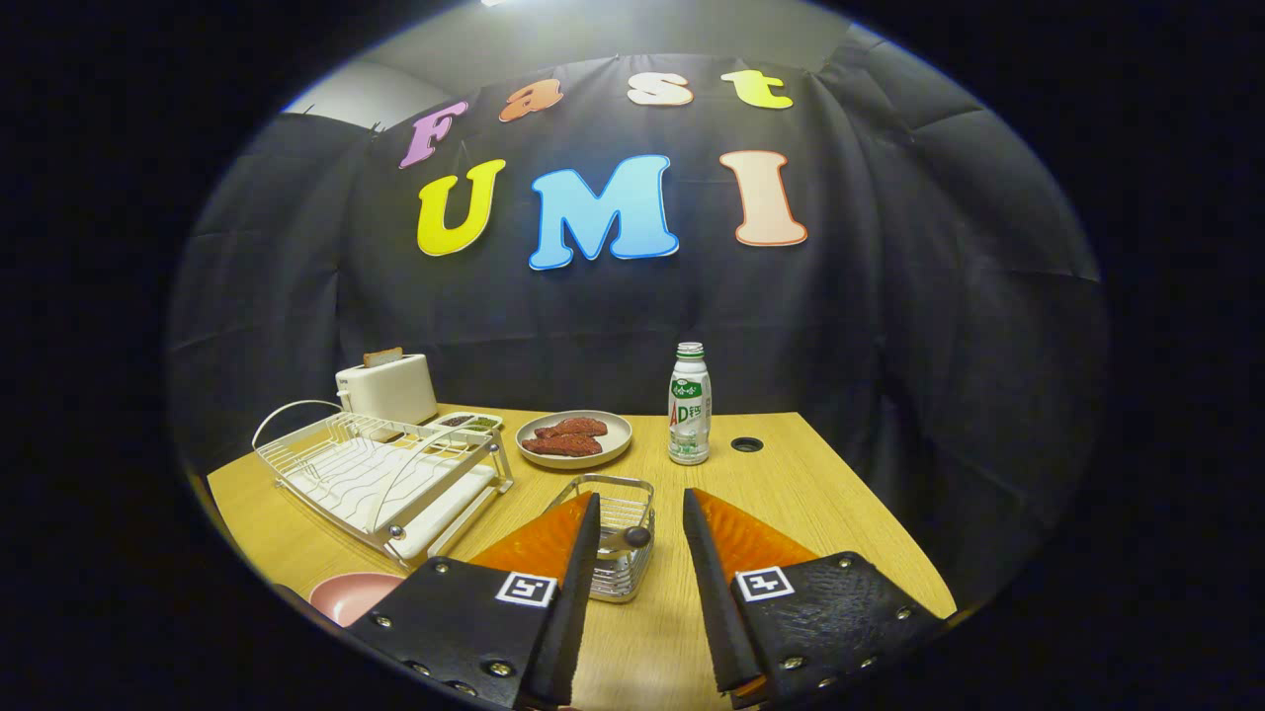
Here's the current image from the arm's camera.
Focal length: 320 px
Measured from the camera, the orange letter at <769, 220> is 606 mm away.
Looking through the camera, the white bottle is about 436 mm away.
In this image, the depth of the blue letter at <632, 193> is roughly 630 mm.
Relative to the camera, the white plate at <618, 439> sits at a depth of 547 mm.
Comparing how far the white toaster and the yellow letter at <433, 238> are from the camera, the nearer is the white toaster.
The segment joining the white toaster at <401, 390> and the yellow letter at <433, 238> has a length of 496 mm.
